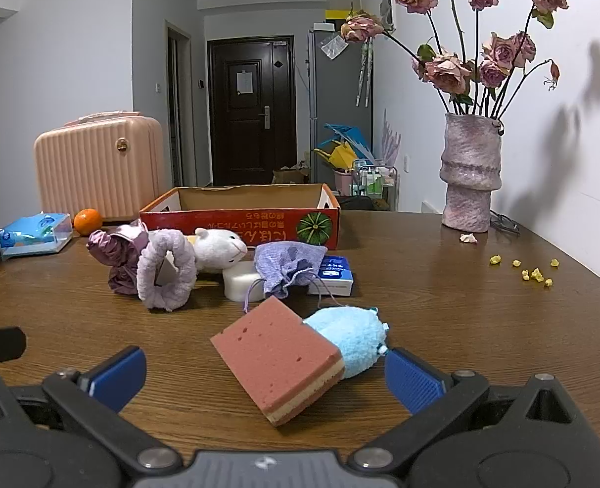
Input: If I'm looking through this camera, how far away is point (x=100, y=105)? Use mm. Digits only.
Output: 2587
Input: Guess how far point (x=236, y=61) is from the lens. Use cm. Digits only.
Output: 445.9
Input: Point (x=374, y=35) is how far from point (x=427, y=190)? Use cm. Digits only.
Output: 118.6
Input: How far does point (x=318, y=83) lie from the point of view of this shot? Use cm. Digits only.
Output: 296.6
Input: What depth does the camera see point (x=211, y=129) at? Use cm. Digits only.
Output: 477.5
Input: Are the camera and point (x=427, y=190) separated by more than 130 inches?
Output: No
